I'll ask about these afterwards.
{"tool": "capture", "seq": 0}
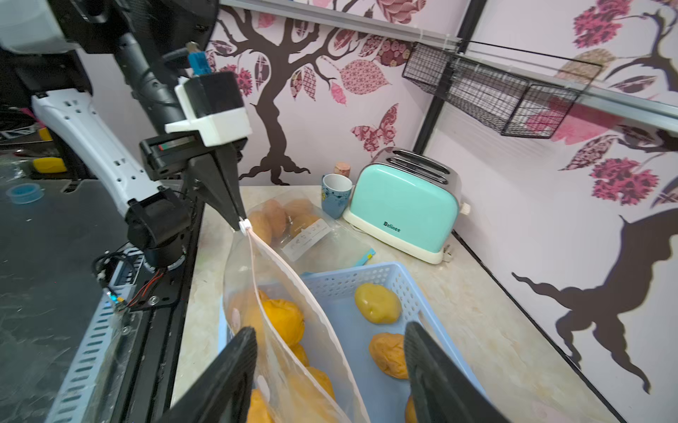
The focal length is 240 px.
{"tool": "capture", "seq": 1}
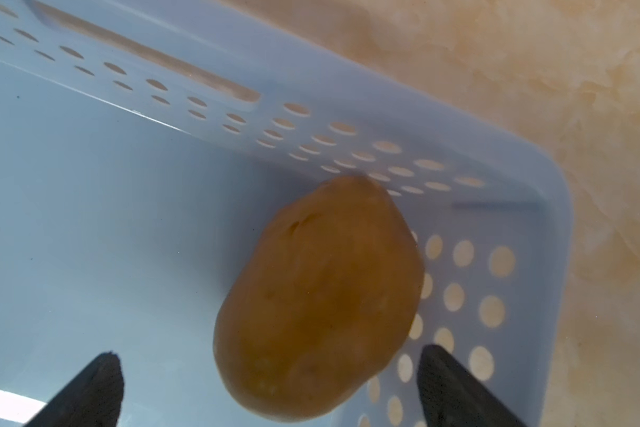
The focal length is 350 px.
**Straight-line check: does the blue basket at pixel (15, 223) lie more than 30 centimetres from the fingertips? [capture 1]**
No

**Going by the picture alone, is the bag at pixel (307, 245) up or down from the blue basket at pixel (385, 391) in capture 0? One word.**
up

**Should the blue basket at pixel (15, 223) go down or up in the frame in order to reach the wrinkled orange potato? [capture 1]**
down

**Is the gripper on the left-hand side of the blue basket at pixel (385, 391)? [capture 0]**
Yes

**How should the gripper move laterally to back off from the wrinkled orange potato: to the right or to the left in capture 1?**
left

